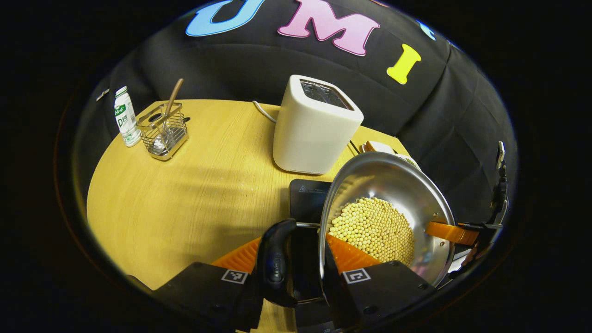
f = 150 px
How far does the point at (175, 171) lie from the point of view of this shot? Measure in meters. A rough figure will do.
Approximately 0.22 meters
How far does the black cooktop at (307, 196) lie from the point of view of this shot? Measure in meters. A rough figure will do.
Approximately 0.21 meters
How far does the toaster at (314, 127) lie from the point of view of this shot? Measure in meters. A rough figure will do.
Approximately 0.21 meters
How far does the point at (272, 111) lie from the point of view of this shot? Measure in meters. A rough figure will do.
Approximately 0.45 meters
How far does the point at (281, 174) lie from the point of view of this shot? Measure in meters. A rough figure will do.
Approximately 0.29 meters
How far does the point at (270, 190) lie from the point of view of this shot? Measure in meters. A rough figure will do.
Approximately 0.26 meters
